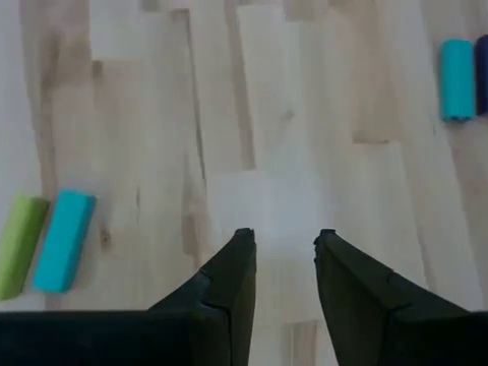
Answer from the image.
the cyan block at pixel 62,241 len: 0.075 meters.
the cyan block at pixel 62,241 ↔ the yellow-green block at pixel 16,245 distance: 0.032 meters.
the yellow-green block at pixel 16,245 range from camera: 0.241 meters.
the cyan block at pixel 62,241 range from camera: 0.244 meters.
